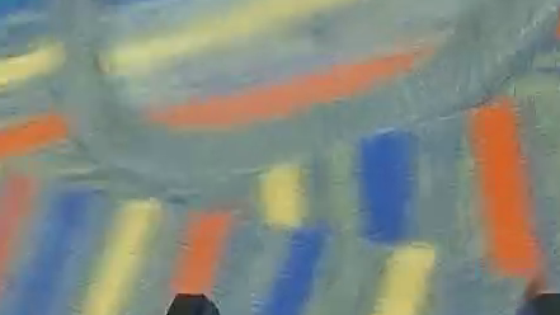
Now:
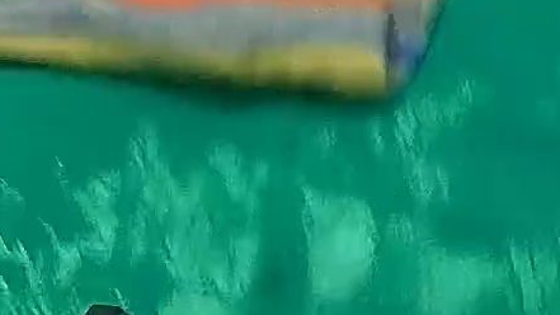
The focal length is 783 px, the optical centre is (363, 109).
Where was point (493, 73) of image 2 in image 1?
out of view
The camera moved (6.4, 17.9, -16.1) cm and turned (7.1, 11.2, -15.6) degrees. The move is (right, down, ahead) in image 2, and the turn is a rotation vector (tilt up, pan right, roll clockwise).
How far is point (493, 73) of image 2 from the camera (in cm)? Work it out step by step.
Match in image 1: out of view, so can't triangulate
Depth ~ 20.0 cm
